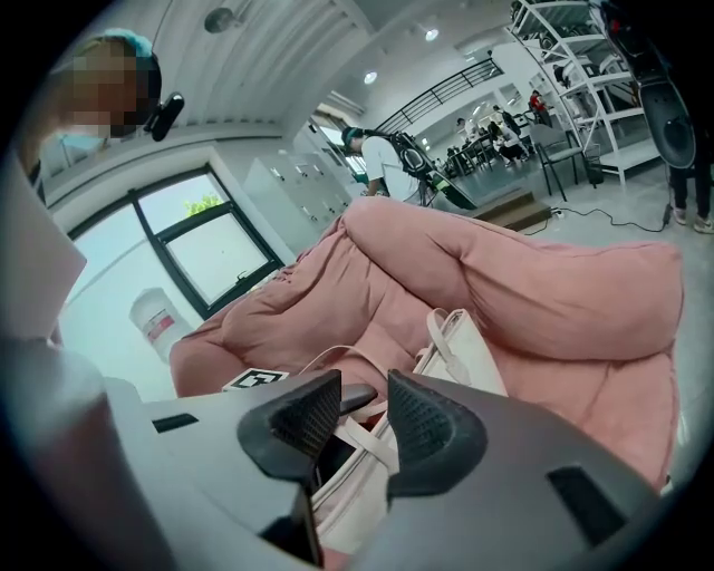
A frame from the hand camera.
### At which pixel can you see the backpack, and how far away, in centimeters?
x=474, y=361, 24 centimeters

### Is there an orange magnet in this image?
No

